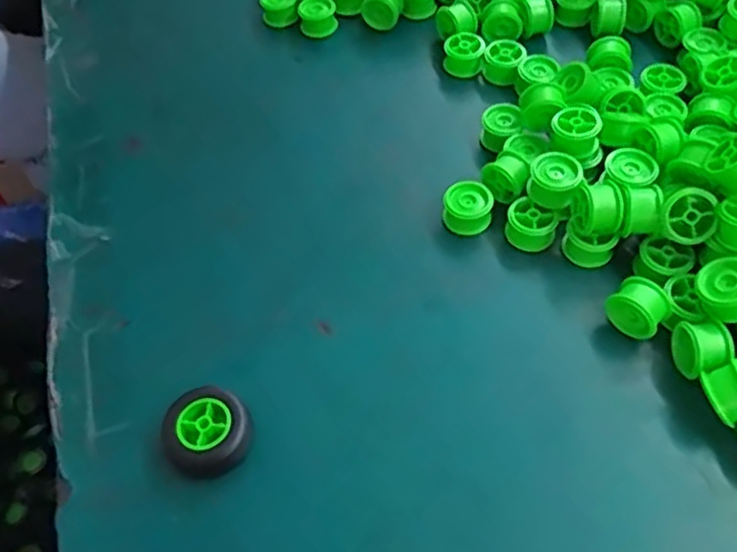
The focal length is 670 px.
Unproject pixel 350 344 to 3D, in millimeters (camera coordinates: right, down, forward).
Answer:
(-11, 44, 427)

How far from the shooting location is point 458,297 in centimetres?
45.1

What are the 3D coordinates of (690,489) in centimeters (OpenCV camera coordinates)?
(17.9, 11.9, 37.2)

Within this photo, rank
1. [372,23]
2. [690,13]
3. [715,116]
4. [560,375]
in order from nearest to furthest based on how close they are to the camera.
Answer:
[560,375] < [715,116] < [690,13] < [372,23]

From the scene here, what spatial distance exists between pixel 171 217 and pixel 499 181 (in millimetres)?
240

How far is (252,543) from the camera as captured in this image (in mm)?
366

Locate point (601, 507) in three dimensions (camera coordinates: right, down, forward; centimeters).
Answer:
(13.0, 12.9, 37.2)

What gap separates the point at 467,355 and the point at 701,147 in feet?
0.65

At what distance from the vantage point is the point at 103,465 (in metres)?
0.39

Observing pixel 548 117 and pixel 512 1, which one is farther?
pixel 512 1

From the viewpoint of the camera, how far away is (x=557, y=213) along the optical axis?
0.45 m

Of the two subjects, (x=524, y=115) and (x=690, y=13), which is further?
(x=690, y=13)

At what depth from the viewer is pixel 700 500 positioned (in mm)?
368

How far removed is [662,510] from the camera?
0.37 meters

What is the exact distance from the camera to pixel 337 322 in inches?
17.06

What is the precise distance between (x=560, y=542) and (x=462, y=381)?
0.350 feet

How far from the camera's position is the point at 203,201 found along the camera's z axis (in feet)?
1.63

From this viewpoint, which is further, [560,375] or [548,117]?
[548,117]

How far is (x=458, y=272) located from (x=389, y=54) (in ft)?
0.81

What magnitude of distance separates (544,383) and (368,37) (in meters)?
0.36

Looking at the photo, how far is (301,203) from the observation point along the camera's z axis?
1.589ft

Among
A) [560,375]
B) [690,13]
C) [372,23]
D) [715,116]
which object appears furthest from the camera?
[372,23]

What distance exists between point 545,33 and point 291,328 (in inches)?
13.91
